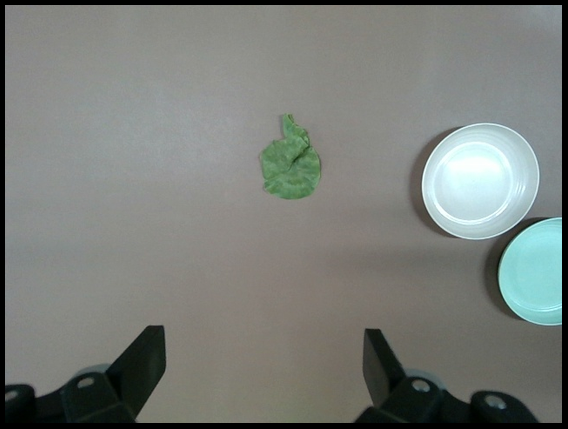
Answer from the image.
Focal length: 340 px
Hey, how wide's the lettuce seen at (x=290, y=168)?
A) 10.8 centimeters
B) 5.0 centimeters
A
